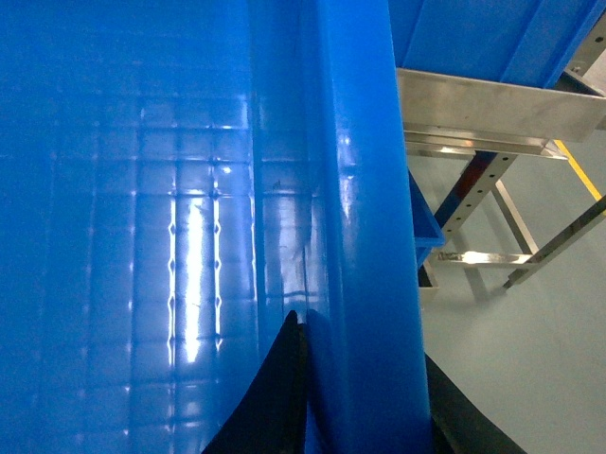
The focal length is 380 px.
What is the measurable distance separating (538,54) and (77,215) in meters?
0.520

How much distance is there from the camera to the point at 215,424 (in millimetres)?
188

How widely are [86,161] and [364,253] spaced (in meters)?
0.209

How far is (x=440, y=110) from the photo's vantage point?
1.608ft

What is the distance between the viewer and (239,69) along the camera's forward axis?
243 mm

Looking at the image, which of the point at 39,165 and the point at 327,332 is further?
the point at 39,165

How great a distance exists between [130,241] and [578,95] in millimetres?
572

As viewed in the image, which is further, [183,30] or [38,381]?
[183,30]

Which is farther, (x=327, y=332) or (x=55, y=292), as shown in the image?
(x=55, y=292)

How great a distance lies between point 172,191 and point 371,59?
17.1 cm

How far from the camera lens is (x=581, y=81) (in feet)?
1.703

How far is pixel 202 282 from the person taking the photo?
20.8cm

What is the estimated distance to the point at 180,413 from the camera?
190 mm

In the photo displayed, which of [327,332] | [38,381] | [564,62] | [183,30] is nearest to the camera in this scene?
[327,332]

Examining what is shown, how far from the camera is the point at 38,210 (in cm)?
20.9

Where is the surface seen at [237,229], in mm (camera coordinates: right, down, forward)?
(-42, -3, 217)

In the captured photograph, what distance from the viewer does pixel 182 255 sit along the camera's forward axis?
0.210 meters

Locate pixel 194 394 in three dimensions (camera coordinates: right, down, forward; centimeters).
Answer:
(-5.9, 8.2, 19.3)

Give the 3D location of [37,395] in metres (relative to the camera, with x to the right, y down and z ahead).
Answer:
(-0.135, 0.080, 0.187)

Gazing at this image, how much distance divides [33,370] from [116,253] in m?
0.069

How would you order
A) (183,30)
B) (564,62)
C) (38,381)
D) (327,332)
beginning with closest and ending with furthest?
(327,332) → (38,381) → (183,30) → (564,62)

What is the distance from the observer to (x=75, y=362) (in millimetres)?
193

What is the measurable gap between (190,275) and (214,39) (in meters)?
0.155
